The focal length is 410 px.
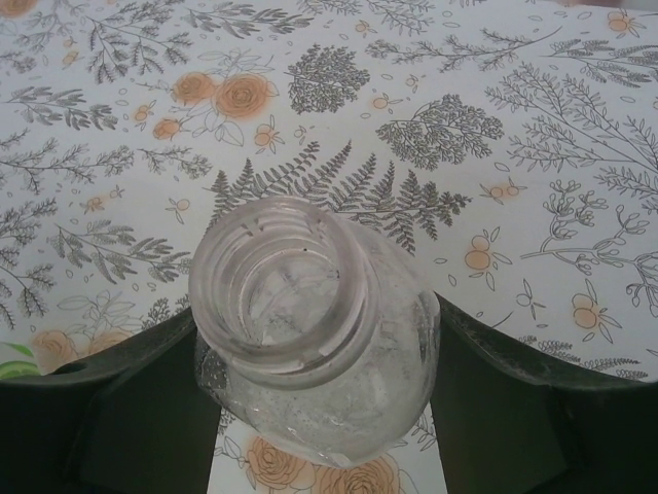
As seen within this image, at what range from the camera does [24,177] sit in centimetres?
28.5

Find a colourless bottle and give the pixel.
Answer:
(308, 340)

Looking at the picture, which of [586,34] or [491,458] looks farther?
[586,34]

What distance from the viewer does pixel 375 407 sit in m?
0.10

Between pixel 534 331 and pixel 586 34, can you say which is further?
pixel 586 34

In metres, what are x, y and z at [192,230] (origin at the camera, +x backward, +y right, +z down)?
(-0.249, -0.085, -0.009)

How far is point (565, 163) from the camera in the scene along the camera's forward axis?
23.2 cm

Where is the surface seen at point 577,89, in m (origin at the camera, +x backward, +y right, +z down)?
(-0.251, 0.154, -0.098)

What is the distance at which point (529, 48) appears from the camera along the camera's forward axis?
0.879ft

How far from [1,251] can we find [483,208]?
0.31 m

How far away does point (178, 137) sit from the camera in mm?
279

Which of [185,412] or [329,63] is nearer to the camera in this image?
[185,412]

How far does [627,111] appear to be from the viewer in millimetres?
240

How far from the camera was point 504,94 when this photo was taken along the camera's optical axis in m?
0.26

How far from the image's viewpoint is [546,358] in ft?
0.28

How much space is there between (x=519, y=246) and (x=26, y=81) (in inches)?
15.28

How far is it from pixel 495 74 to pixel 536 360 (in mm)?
237

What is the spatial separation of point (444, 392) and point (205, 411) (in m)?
0.07
